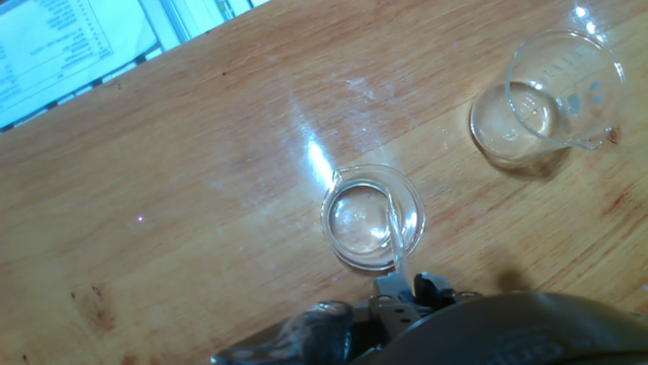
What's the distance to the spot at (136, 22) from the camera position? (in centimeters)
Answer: 42.1 centimeters
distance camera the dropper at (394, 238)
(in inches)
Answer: 15.6 inches
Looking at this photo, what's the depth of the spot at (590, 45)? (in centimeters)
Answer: 31.9 centimeters
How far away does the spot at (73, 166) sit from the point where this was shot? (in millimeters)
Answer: 410 millimeters
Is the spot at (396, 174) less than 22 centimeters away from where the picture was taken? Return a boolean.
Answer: False
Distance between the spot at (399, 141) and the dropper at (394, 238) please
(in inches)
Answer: 3.4 inches
